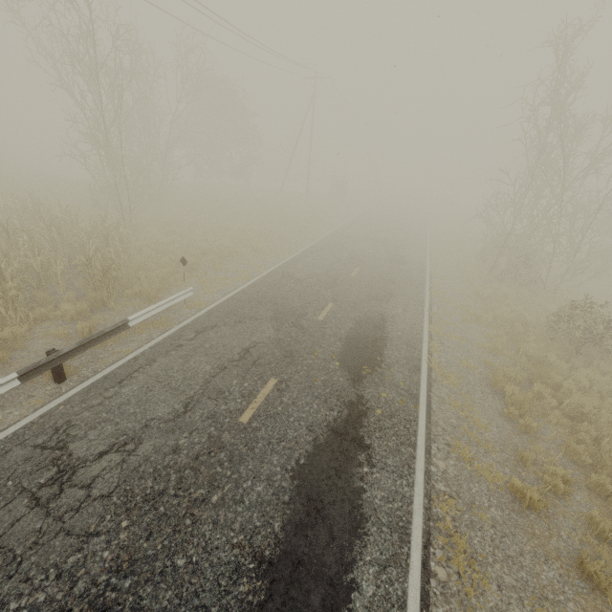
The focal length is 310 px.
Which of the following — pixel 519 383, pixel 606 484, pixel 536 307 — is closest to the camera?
pixel 606 484

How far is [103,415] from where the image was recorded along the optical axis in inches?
240

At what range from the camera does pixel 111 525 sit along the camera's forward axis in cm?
443

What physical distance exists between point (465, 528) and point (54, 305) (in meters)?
12.1

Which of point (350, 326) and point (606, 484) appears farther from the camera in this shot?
point (350, 326)

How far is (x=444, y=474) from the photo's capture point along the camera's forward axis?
6.23 metres

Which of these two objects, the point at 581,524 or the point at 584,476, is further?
the point at 584,476

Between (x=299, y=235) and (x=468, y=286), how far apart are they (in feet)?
37.0

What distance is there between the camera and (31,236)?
1128 centimetres

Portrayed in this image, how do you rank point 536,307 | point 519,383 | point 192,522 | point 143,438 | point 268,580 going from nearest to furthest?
point 268,580 < point 192,522 < point 143,438 < point 519,383 < point 536,307

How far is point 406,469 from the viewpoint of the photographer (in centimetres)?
605

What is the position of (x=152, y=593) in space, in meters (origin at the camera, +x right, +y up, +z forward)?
(-1.93, -3.61, 3.84)

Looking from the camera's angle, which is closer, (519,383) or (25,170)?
(519,383)

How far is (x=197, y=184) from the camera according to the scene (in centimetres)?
3462

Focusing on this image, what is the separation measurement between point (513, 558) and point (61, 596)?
6.56m

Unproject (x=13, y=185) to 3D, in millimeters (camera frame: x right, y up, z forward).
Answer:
(-21451, 8882, 22469)

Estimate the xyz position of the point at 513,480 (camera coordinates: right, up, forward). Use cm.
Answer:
(412, -348, 609)

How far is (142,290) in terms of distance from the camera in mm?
10516

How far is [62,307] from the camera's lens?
347 inches

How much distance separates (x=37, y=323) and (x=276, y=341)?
6.81 m

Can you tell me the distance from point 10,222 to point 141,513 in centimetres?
1947
